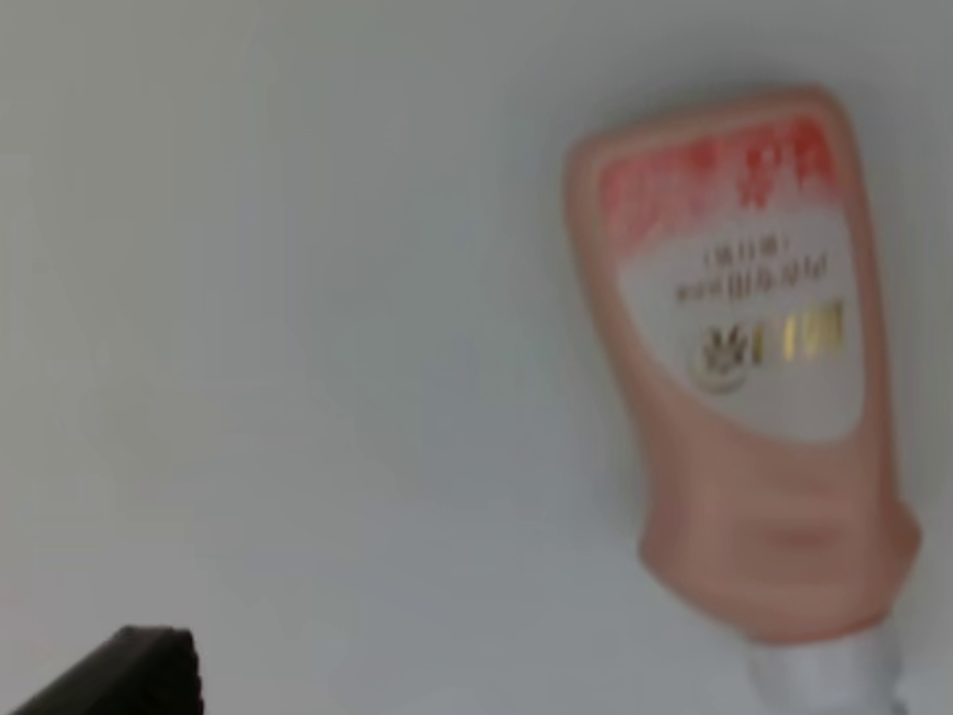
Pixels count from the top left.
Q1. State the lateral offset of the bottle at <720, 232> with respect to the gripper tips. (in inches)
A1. 0.7 in to the right

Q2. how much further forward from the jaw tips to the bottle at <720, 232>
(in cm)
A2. about 11.5 cm

